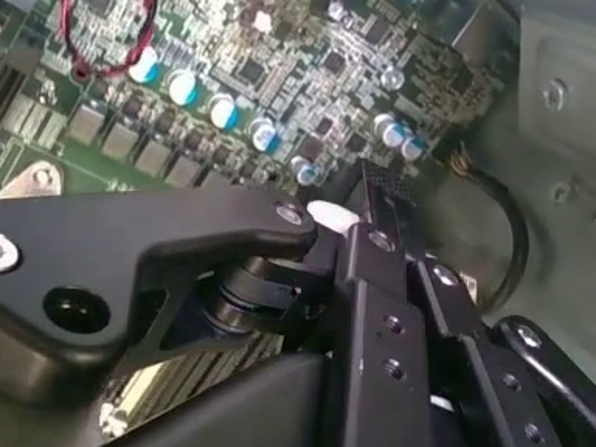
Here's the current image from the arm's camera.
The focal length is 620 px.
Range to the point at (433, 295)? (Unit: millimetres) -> Around 114 millimeters
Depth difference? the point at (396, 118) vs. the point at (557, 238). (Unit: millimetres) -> Around 35 millimeters
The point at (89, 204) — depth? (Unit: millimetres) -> Around 86 millimeters
